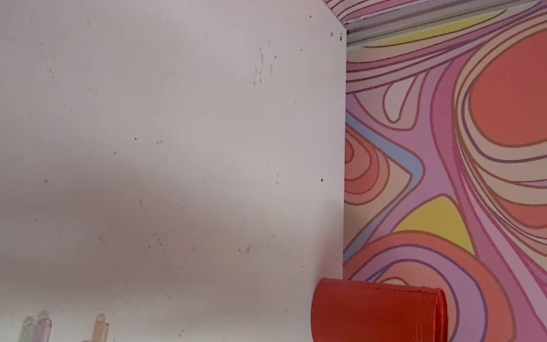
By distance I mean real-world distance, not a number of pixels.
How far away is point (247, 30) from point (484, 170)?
44.2cm

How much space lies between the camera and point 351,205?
2.820 ft

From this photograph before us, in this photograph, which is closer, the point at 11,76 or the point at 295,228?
the point at 11,76

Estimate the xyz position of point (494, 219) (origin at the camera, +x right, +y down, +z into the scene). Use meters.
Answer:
(0.310, 0.072, 0.763)

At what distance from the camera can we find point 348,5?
84.0 cm

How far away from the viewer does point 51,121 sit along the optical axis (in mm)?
283

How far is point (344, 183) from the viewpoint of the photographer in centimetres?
87.2

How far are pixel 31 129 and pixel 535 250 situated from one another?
703 millimetres

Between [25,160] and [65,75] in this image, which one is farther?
[65,75]

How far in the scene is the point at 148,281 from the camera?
14.20 inches

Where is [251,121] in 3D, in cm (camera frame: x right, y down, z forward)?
(-3.1, -5.3, 53.9)

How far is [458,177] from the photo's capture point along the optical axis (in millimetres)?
796

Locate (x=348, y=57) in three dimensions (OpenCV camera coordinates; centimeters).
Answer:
(12.4, -19.5, 91.3)

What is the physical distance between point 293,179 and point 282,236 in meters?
0.08

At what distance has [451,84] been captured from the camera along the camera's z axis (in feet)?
2.72

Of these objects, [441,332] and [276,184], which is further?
[441,332]

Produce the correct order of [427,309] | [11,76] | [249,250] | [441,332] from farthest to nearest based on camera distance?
[441,332]
[427,309]
[249,250]
[11,76]

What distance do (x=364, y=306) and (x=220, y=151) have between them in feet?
1.00

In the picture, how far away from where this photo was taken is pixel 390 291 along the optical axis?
64.5cm

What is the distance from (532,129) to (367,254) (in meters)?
0.28

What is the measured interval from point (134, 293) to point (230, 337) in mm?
159

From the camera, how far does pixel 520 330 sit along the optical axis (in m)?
0.72

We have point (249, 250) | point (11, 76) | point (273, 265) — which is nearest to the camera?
point (11, 76)
